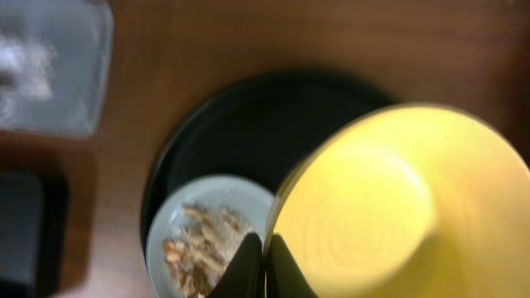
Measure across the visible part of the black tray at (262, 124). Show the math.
True span ~ 13.4 cm
Opposite edges: (209, 100), (277, 188)
Span in the image = sqrt((277 - 209)**2 + (188 - 100)**2) = 111 px
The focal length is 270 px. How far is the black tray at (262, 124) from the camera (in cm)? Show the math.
Distance = focal length * true span / span in the image = 270 * 13.4 / 111 = 32.6 cm
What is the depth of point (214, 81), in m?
0.344
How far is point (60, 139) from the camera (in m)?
0.381
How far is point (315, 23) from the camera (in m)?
0.325
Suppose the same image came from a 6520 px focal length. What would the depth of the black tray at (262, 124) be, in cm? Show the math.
Distance = focal length * true span / span in the image = 6520 * 13.4 / 111 = 787.1 cm
